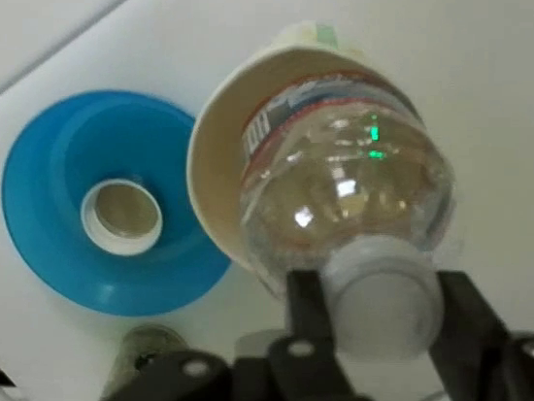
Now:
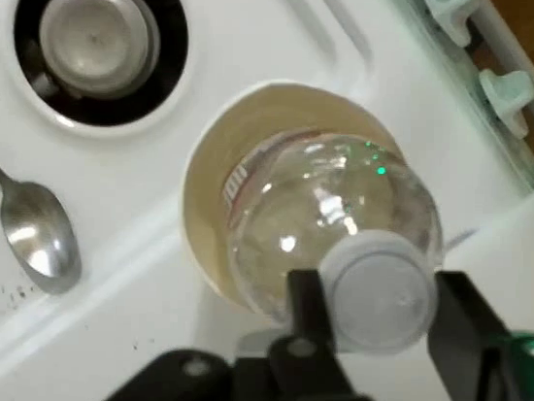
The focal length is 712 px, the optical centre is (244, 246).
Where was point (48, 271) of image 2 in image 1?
out of view
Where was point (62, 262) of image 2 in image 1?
out of view
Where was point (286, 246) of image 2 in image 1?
moved
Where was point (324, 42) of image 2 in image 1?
out of view
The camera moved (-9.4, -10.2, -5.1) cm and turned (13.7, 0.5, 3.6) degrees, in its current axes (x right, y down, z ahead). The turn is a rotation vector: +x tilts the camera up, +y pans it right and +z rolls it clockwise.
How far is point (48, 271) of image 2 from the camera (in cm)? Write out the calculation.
Same point in image 1: out of view, so can't triangulate
Estimated depth ≈ 41.9 cm
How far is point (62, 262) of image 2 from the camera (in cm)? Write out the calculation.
Same point in image 1: out of view, so can't triangulate
Estimated depth ≈ 42.2 cm
